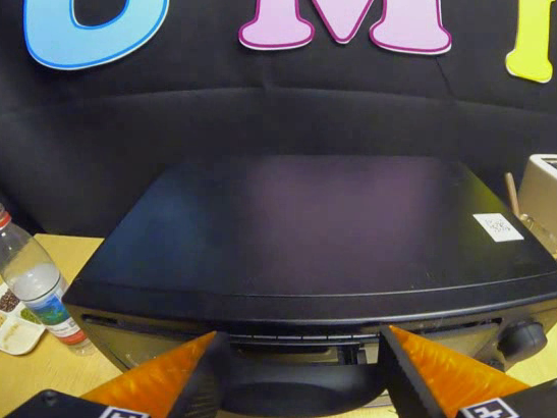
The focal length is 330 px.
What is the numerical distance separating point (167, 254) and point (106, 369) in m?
0.255

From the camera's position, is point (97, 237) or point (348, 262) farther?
point (97, 237)

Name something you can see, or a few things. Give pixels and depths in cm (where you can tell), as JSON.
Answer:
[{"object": "round knob", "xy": [521, 338]}, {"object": "clear plastic water bottle", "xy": [36, 284]}, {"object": "small white divided dish", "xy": [2, 322]}, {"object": "black toaster oven", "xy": [316, 239], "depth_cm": 22.4}, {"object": "dark rounded handle", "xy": [300, 394]}]

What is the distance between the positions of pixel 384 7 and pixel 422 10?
2.67 inches

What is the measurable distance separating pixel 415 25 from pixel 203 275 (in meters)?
0.516

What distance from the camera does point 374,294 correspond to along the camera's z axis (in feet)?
0.565

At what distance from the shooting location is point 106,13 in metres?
0.396

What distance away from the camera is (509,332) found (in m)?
0.158

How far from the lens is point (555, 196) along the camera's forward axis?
0.354 meters

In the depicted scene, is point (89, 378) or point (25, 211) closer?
point (89, 378)

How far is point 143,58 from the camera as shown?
446 millimetres

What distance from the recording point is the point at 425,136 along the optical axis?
53.0 centimetres

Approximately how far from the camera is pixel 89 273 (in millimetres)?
194

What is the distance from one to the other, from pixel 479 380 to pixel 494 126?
1.985ft

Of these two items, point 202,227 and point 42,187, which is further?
point 42,187

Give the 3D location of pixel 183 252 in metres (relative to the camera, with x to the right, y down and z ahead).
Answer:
(-0.065, 0.034, 0.217)

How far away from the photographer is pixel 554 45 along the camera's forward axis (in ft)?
1.296

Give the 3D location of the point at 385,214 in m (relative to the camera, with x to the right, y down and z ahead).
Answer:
(0.083, 0.006, 0.246)
